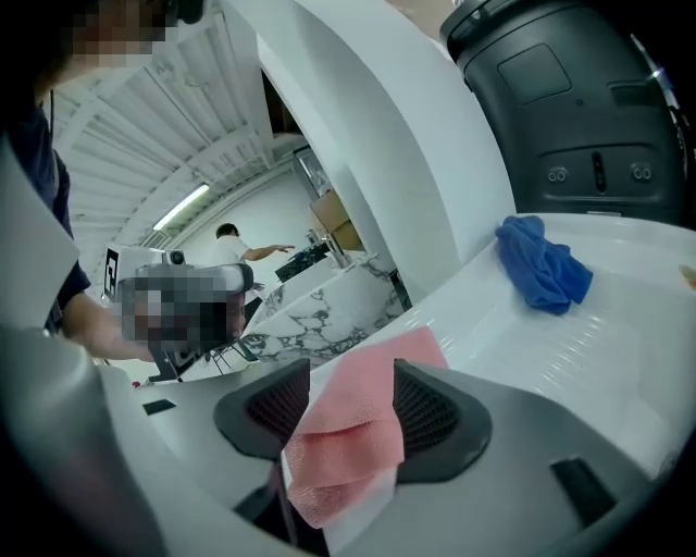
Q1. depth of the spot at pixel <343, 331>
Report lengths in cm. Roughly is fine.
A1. The depth is 45 cm.

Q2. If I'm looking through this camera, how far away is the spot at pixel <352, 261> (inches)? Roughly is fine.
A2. It's 23 in away.

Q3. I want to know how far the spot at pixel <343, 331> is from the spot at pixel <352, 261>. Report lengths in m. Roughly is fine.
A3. Roughly 0.25 m in a straight line.

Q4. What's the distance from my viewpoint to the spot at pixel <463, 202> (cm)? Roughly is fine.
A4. The camera is 18 cm from the spot at pixel <463, 202>.

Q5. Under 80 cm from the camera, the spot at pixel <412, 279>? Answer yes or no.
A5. Yes

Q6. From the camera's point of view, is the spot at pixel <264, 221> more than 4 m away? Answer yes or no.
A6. No

